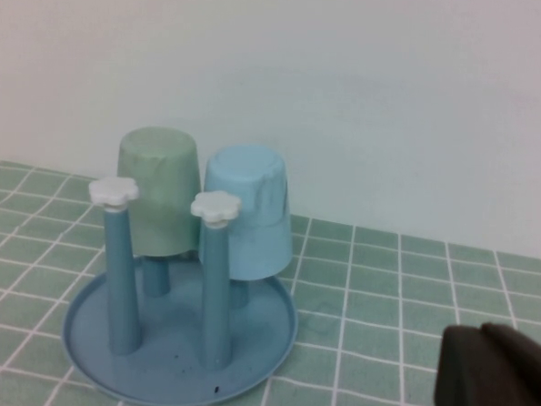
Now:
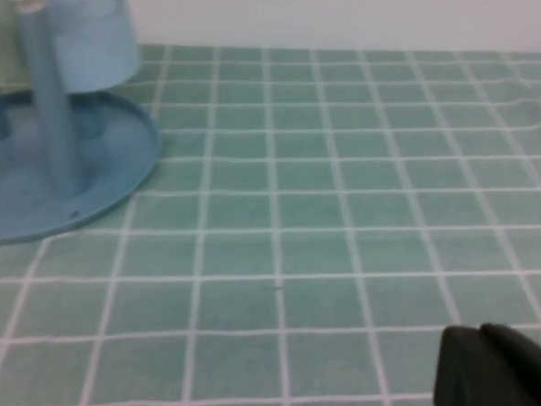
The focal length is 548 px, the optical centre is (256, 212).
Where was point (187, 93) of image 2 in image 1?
[324, 272]
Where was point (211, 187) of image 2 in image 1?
[341, 385]
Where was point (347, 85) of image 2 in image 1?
[481, 290]
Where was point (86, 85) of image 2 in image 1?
[248, 274]
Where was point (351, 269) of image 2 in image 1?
out of view
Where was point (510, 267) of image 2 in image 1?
out of view
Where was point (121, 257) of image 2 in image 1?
out of view
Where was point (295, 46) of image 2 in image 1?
[429, 237]
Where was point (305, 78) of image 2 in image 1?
[438, 275]
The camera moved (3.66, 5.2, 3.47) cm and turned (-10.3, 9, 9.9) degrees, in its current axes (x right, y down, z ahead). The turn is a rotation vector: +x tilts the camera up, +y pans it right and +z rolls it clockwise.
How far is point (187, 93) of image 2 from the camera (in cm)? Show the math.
Match in image 1: (324, 272)
Lens distortion: small
Without the rotation = (324, 272) rotated by (10.3, -9, -9.9) degrees = (238, 168)
Parallax in y = 168 - 93 = 75 px
Pixels from centre = 168 - 212 = -44 px
Depth = (focal length × move down - pixels from centre × move ahead) / parallax = (548 × 5.2 - (-44) × 3.47) / 75 = (2849.6 - (-152.68)) / 75 = 3002.28 / 75 = 40.0 cm
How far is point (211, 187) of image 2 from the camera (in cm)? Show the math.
Match in image 1: (341, 385)
Lens distortion: small
Without the rotation = (341, 385) rotated by (10.3, -9, -9.9) degrees = (272, 271)
Parallax in y = 271 - 187 = 84 px
Pixels from centre = 271 - 212 = 59 px
Depth = (focal length × move down - pixels from centre × move ahead) / parallax = (548 × 5.2 - 59 × 3.47) / 84 = (2849.6 - 204.73) / 84 = 2644.87 / 84 = 31.5 cm
